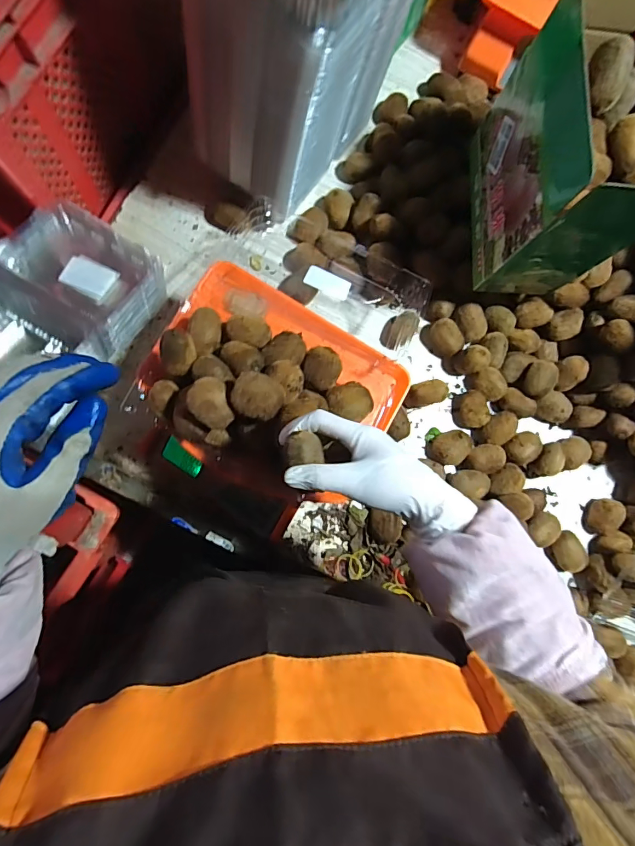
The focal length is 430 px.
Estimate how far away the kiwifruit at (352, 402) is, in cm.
48.9
